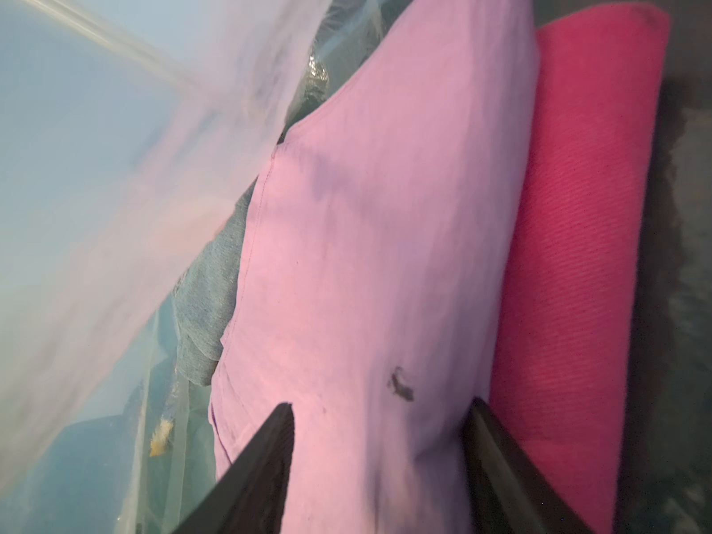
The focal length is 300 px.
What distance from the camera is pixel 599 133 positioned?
0.274 ft

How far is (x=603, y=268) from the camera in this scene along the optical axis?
0.080 m

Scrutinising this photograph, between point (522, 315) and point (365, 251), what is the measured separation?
0.205 feet

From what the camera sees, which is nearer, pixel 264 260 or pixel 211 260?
pixel 264 260

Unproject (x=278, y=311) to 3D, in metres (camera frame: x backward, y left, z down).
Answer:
(-0.191, 0.048, 0.025)

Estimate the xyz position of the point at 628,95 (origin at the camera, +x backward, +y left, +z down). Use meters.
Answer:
(-0.083, -0.080, -0.047)

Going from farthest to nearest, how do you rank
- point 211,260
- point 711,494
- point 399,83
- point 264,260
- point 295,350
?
1. point 211,260
2. point 264,260
3. point 295,350
4. point 399,83
5. point 711,494

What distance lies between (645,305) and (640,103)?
56 millimetres

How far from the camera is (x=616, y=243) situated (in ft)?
0.261

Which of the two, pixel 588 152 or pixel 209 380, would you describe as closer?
pixel 588 152

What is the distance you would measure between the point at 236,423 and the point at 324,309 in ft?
0.396

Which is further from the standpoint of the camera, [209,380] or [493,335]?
[209,380]

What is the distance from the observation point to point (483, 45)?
0.090 m

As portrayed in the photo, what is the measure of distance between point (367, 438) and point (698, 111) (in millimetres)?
144

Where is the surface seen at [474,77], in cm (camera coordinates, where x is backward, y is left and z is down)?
(-9.1, -3.7, -5.5)

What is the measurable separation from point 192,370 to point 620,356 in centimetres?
36.4

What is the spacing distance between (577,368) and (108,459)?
0.877 meters

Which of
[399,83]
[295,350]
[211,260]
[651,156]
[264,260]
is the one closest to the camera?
[651,156]

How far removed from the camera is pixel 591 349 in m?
0.078

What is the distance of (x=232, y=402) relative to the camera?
0.222 meters

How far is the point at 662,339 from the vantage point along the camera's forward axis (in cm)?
8.1

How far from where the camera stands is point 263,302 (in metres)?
0.213

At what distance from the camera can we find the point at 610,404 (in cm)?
7.7
